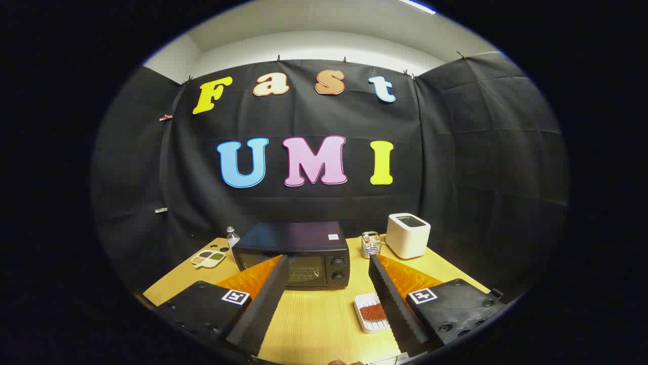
Say which is more distant from the camera: the black toaster oven @ <295, 253> or point <261, 197>.
Point <261, 197>.
What depth would a depth sensor at the camera report for the white pop-up toaster @ <408, 234>? Round it.
55 centimetres.
Estimate the camera's range to point <459, 235>. Round it.
80 centimetres.
What is the depth value of point <361, 159>? Round it.
96 centimetres.
Which is further into the scene, point <320, 188> or point <283, 304>?
Point <320, 188>.
What's the range from the camera to point <203, 116>? Round it.
76 centimetres.
